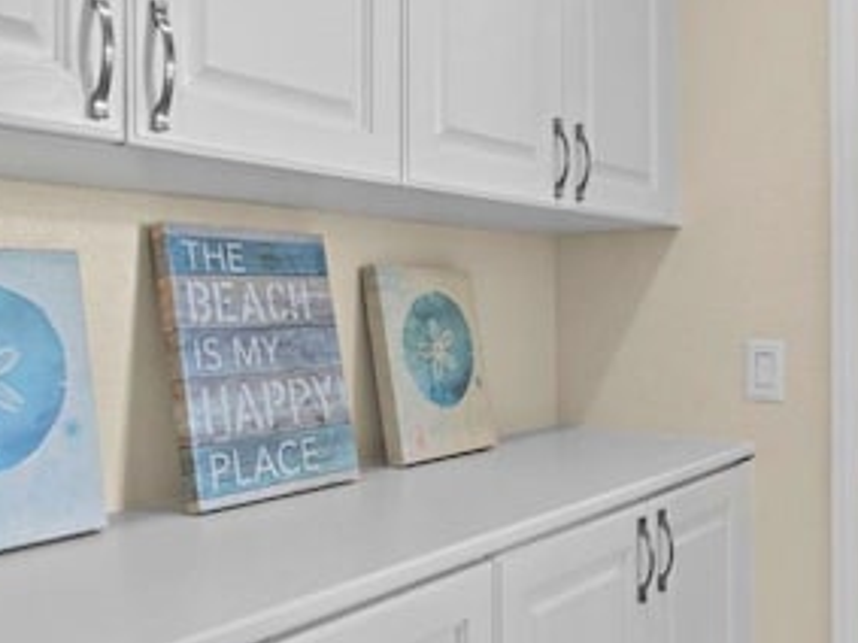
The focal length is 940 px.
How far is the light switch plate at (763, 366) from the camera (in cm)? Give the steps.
Edge pixels: (766, 339), (765, 402)
True size: about 13.4 cm
Apparent size = sqrt((766 - 765)^2 + (402 - 339)^2) = 63 px
Distance from the camera = focal length * true size / apparent size = 940 * 13.4 / 63 = 199.9 cm
